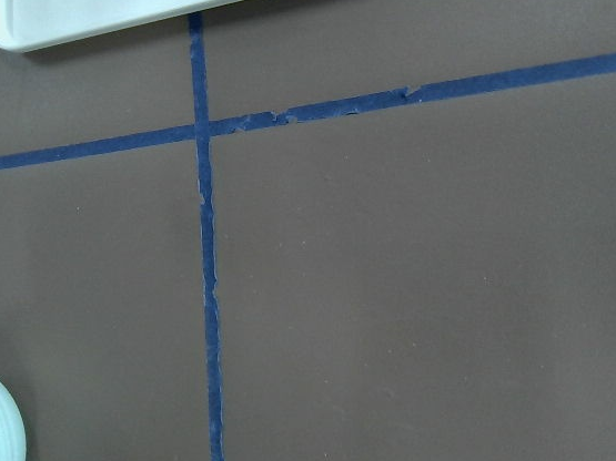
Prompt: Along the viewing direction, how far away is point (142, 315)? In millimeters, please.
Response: ~340 millimeters

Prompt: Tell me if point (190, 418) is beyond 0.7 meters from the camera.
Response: no

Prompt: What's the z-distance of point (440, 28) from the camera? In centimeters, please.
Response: ~29.0 centimeters

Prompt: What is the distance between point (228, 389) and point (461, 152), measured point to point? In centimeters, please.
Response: ~19.8 centimeters

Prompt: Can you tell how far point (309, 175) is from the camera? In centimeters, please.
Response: ~30.9 centimeters

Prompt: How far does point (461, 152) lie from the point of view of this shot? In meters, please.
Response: ~0.282 meters

